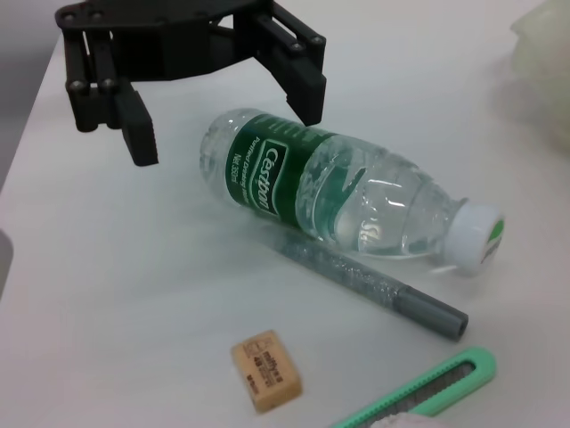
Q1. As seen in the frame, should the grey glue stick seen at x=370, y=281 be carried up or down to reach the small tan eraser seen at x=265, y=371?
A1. Down

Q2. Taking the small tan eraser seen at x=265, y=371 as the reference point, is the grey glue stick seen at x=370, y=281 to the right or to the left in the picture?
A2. Right

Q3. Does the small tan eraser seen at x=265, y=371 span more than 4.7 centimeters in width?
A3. No

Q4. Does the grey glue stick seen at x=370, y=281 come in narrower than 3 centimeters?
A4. Yes

